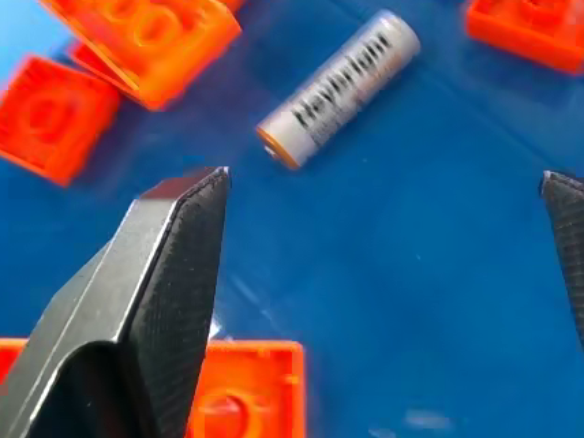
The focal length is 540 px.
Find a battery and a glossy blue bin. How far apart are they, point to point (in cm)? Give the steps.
Battery: pixel (337, 108), depth ≈ 14.2 cm
Glossy blue bin: pixel (450, 277), depth ≈ 12.4 cm
Offset across the image ≈ 4.8 cm
Depth offset = 14.2 − 12.4 = 1.8 cm
Distance = √(offset across the image² + depth offset²) = √(4.8² + 1.8²) = 5.1 cm
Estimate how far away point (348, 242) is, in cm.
13.4
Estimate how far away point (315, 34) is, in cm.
16.0
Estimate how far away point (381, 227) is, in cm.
13.4
